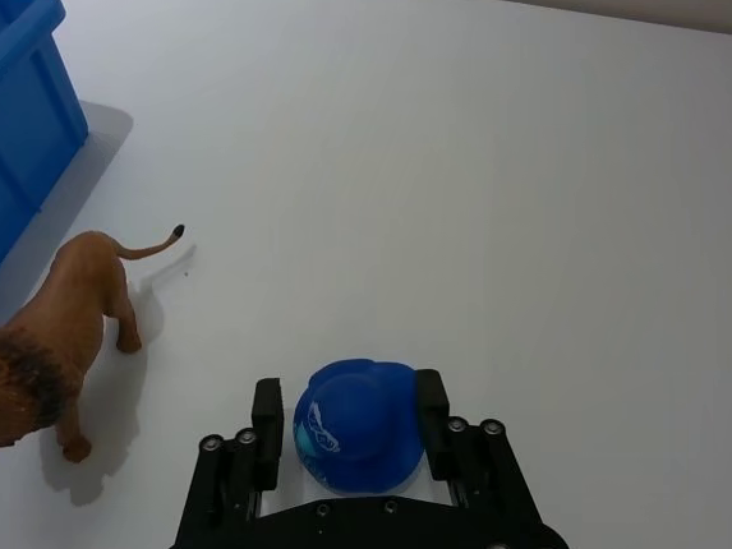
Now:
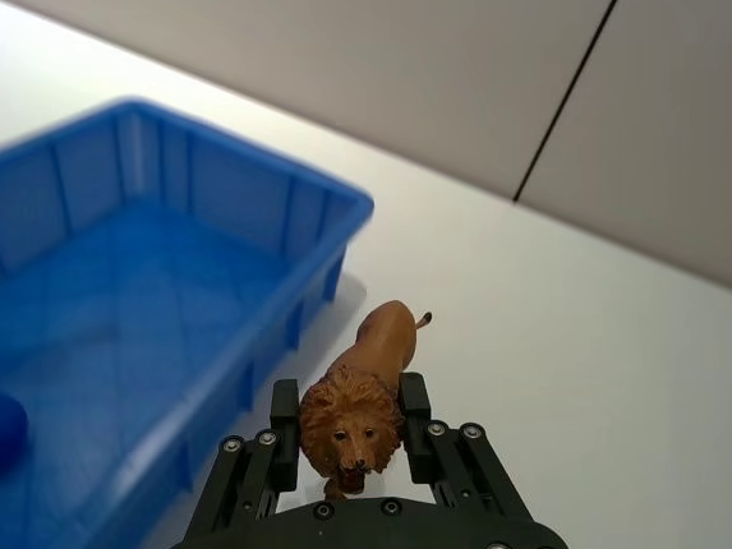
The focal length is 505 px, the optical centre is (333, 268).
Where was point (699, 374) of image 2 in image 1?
[530, 110]
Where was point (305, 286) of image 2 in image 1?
out of view
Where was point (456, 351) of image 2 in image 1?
[247, 159]
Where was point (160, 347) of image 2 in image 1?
out of view
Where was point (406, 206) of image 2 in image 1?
[187, 8]
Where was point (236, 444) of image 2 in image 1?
on the gripper
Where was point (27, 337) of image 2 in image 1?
out of view
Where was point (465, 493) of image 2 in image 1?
on the gripper
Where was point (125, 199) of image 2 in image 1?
out of view
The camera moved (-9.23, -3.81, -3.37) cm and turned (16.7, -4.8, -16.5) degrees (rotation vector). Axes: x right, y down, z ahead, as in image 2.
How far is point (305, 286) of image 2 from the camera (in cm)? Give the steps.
Match in image 1: out of view, so can't triangulate
Estimated depth ≈ 23.5 cm
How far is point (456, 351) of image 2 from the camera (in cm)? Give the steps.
Match in image 1: (247, 159)
Lens distortion: small
Corrected for the turn = (247, 159) rotated by (-16.7, 4.8, 16.5) degrees = (304, 293)
Parallax in x = 304 - 456 = -152 px
Pixels from centre = 304 - 333 = -29 px
Depth = (focal length · move right - pixels from centre · move ahead) / parallax = (505 · (-9.23) - (-29) · (-3.37)) / (-152) = (-4661.15 - 97.73) / (-152) = -4758.88 / (-152) = 31.3 cm
